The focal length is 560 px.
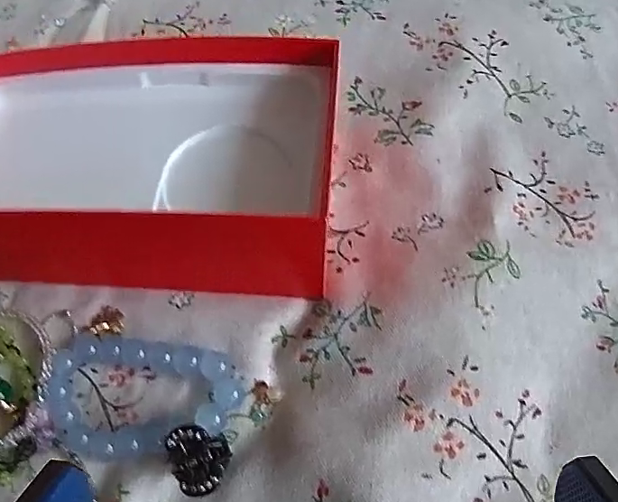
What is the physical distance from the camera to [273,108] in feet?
0.730

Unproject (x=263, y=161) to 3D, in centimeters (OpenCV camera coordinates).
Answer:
(-1.7, -3.5, 21.2)

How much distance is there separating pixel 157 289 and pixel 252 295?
0.131ft

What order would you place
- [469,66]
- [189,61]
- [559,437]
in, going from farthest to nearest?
[469,66]
[189,61]
[559,437]

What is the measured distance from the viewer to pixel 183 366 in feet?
0.681

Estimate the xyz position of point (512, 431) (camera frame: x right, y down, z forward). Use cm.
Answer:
(7.6, 6.6, 19.0)

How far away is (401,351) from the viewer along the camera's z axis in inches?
7.97

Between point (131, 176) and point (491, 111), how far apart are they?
0.174m

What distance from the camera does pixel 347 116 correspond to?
0.272 m

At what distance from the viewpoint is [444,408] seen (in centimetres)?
19.2

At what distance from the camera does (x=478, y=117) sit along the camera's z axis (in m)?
0.262

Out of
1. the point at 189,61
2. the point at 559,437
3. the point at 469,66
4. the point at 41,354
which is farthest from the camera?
the point at 469,66

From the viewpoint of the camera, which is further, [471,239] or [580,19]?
[580,19]

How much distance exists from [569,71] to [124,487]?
0.983 feet

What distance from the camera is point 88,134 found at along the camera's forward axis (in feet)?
0.735

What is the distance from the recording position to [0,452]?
0.193 metres

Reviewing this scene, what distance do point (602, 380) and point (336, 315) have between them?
0.111m

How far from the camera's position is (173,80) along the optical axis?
23.2 centimetres

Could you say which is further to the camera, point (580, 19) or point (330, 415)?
point (580, 19)

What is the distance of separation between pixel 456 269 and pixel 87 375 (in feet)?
0.505

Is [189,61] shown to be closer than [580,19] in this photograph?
Yes

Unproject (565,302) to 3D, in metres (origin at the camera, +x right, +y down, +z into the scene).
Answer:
(0.106, 0.020, 0.213)
